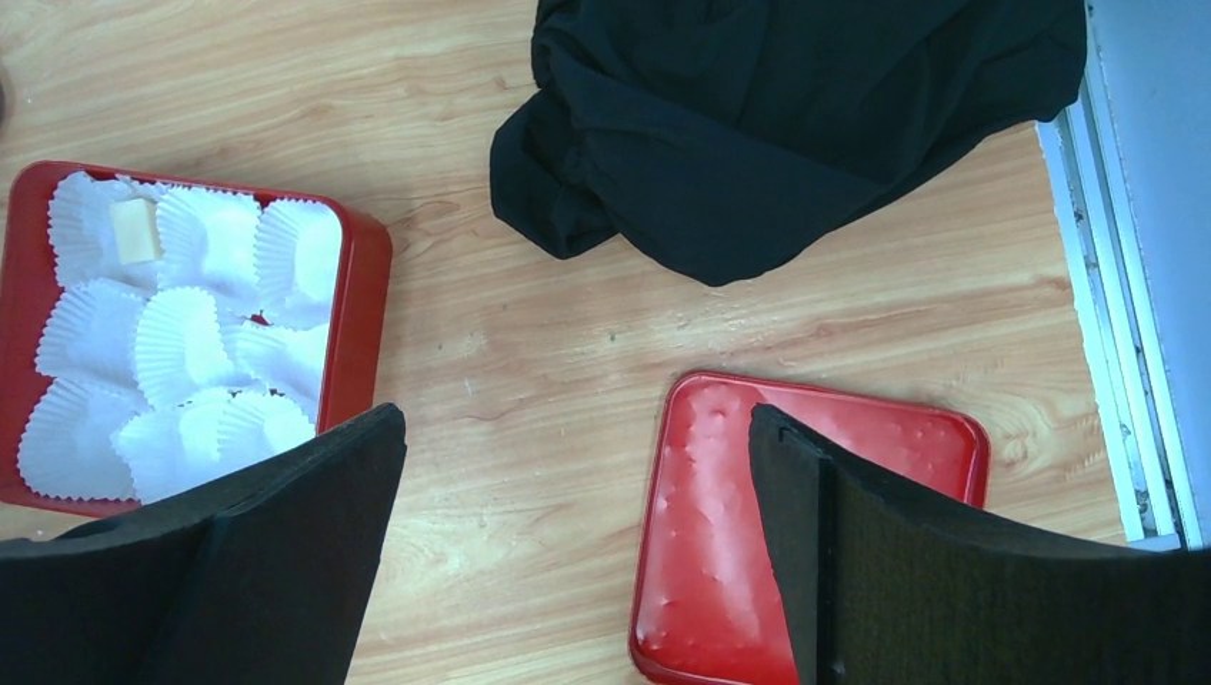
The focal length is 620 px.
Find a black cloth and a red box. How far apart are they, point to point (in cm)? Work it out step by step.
Black cloth: pixel (729, 122), depth ≈ 31.5 cm
Red box: pixel (32, 291), depth ≈ 34.0 cm
Gap in the image plane ≈ 39.3 cm
Depth gap = 34.0 − 31.5 = 2.5 cm
Straight-line distance = √(gap in the image plane² + depth gap²) = √(39.3² + 2.5²) = 39.4 cm
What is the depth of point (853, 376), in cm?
36.2
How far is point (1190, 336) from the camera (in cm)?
38.7
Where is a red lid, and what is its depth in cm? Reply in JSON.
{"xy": [709, 624], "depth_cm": 36.5}
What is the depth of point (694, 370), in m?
0.365
